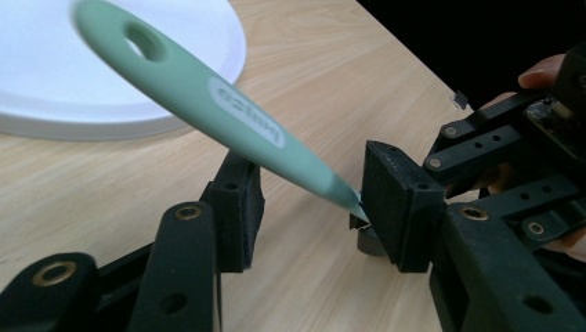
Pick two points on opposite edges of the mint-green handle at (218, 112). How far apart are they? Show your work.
Actual span: about 1.3 cm
Opposite edges: (205, 132), (235, 89)
Apparent span = sqrt((235 - 205)^2 + (132 - 89)^2) = 52 px
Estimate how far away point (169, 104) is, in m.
0.063
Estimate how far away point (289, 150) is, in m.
0.085
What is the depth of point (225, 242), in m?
0.080
